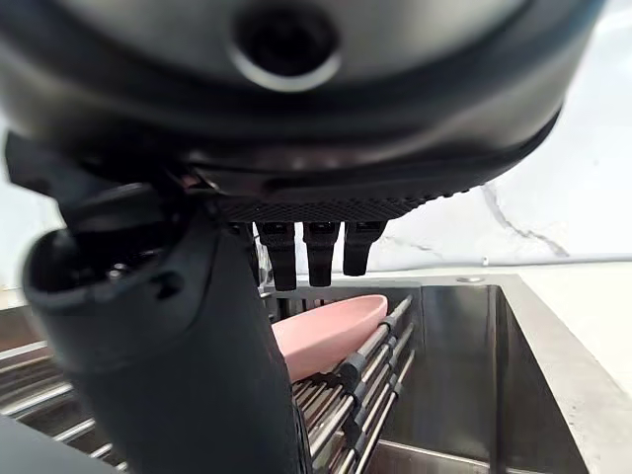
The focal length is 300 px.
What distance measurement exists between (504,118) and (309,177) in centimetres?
3.8

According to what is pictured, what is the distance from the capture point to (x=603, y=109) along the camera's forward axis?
0.364 meters

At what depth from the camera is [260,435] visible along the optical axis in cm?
6.9

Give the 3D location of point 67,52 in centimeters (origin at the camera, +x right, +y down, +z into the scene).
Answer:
(-3.4, -2.7, 4.1)

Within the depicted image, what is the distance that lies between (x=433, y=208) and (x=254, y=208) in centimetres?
46.5

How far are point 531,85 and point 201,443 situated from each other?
0.092m

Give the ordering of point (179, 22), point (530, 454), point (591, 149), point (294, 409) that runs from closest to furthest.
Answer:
1. point (179, 22)
2. point (294, 409)
3. point (530, 454)
4. point (591, 149)

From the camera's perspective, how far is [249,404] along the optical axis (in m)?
0.066

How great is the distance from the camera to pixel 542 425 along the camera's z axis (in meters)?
0.105

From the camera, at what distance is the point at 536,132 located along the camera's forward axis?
0.203 ft

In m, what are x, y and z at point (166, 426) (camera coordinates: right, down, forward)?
(-0.029, 0.034, 0.057)

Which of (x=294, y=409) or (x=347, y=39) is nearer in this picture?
(x=347, y=39)

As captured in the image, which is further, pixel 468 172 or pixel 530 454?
pixel 530 454

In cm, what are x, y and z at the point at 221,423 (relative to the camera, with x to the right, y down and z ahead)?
(-1.9, 3.6, 6.2)

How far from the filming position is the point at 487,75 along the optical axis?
47 mm

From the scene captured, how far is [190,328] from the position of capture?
0.054 meters

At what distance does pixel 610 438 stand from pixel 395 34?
9.9cm

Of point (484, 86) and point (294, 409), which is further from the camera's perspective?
point (294, 409)

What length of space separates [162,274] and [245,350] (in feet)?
0.083

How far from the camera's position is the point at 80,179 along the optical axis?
0.051 meters

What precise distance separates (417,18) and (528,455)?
176 millimetres

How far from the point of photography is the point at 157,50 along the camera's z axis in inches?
1.64

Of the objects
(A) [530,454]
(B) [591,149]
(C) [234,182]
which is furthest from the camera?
(B) [591,149]
